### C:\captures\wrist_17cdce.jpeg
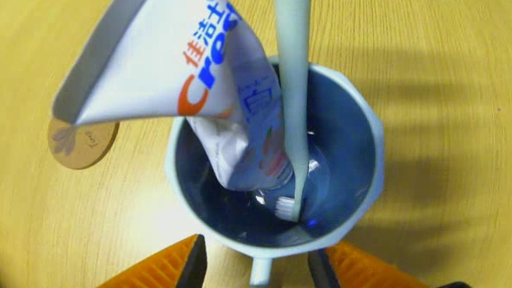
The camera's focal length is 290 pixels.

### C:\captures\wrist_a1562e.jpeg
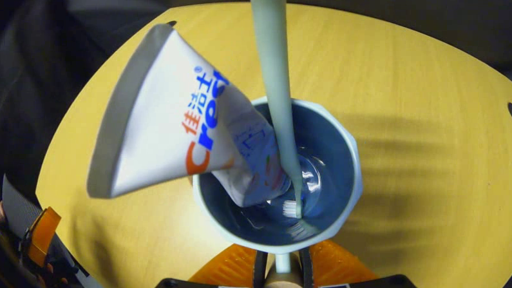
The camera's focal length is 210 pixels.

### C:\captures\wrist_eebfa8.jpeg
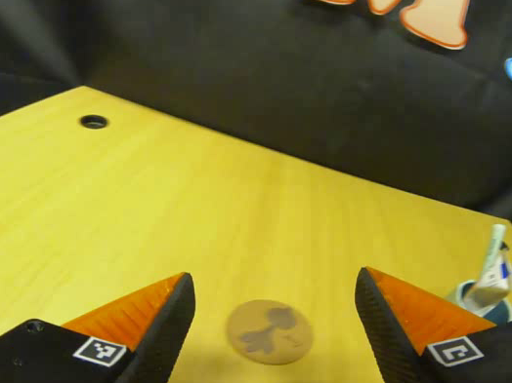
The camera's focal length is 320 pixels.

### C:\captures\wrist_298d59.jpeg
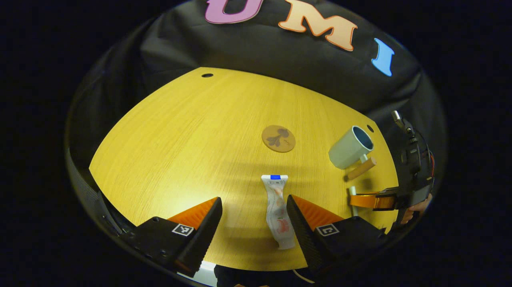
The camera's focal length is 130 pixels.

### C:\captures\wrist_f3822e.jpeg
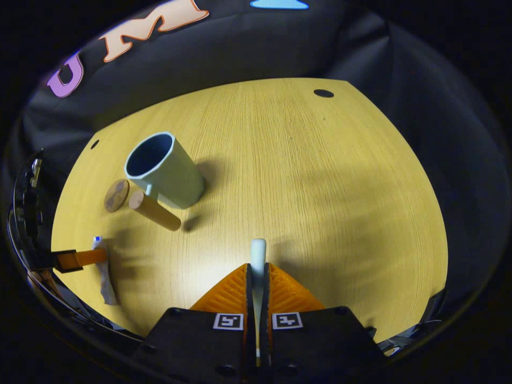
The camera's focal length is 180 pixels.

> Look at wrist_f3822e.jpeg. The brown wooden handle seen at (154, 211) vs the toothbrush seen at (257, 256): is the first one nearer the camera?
No
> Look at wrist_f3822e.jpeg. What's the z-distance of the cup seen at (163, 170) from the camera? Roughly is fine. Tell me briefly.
Maybe 17 cm.
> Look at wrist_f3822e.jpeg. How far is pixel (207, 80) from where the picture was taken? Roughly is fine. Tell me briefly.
44 cm or so.
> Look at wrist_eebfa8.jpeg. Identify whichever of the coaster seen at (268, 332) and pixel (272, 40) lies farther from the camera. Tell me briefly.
Pixel (272, 40), I'd say.
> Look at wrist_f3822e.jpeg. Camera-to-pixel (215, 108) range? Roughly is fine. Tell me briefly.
37 cm.
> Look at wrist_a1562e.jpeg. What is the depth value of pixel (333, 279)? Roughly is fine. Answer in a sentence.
I'd estimate 7 cm.
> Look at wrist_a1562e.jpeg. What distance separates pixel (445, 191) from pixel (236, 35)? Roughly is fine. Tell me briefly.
Close to 42 cm.
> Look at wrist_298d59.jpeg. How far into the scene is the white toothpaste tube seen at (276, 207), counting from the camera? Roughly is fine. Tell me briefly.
Approximately 19 cm.
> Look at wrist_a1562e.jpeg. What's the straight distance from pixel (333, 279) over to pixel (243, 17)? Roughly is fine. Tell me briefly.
roughly 47 cm
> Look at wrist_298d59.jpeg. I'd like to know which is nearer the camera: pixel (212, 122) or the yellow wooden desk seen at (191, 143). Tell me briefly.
The yellow wooden desk seen at (191, 143), I think.
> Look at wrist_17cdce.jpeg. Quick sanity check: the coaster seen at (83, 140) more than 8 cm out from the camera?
Yes
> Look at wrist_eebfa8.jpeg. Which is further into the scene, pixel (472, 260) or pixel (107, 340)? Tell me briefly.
Pixel (472, 260), I'd say.
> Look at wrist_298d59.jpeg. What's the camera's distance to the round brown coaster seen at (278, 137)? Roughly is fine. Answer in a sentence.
Its depth is about 30 cm.
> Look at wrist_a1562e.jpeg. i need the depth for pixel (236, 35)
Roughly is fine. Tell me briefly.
About 33 cm.
